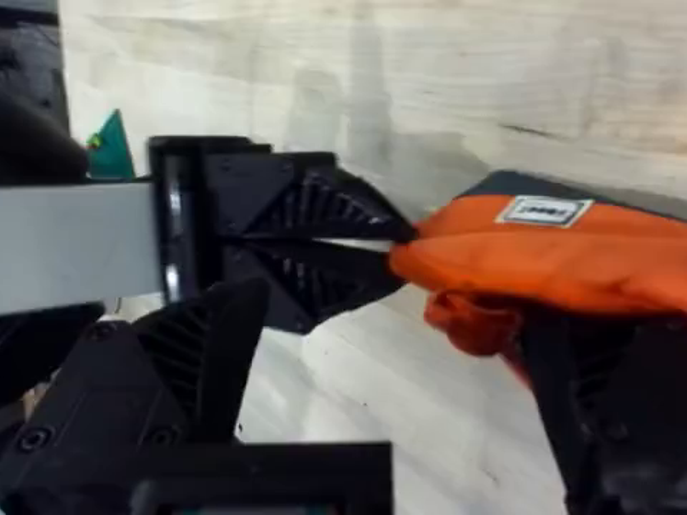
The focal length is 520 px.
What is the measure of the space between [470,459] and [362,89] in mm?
253

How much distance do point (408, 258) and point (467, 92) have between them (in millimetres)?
118

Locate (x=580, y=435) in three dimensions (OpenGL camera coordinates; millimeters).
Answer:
(49, -37, -106)

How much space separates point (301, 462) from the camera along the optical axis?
9.8cm

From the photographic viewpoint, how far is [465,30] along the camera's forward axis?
28.0 cm

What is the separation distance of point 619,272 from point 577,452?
0.099 meters

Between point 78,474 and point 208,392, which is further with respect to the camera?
point 208,392

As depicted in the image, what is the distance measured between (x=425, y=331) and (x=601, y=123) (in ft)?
0.555

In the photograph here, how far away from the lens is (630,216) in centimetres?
21.1

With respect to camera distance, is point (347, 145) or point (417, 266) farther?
point (347, 145)

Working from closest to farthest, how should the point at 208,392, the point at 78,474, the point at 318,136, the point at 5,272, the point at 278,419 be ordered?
1. the point at 78,474
2. the point at 208,392
3. the point at 5,272
4. the point at 318,136
5. the point at 278,419

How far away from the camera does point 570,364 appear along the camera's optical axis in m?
0.122

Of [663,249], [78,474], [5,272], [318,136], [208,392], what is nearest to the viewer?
[78,474]

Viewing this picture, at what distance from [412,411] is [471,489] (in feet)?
0.206

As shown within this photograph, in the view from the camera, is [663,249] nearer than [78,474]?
No

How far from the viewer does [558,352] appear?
12.9 centimetres

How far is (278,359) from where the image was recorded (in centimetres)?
49.4

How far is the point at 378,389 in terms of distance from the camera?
0.392 metres

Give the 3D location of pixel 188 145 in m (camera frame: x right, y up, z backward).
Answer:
(-0.076, 0.055, -0.263)

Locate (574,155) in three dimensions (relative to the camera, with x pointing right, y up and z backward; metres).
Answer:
(0.112, 0.050, -0.246)

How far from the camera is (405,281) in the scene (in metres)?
0.245

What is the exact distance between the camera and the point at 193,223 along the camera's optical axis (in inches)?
10.30

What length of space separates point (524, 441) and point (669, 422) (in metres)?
0.215
